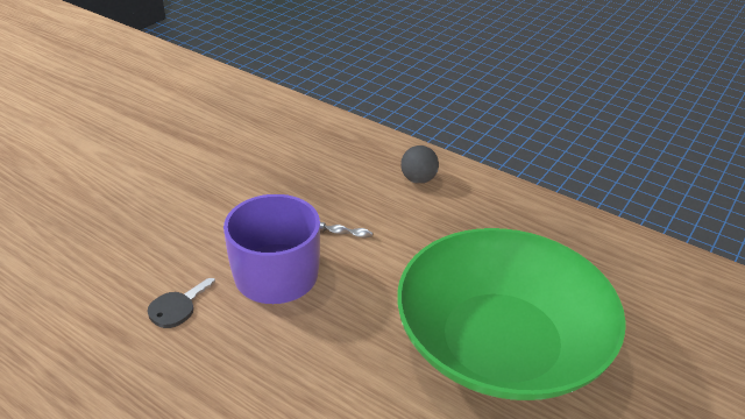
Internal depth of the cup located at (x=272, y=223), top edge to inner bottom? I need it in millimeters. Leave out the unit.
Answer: 41
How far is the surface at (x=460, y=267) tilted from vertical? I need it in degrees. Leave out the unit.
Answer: 48
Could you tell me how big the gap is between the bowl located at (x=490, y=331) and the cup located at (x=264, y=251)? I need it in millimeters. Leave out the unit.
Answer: 60
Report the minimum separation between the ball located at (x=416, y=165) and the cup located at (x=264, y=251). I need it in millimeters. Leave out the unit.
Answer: 105
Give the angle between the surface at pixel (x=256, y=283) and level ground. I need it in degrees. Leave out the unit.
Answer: 87
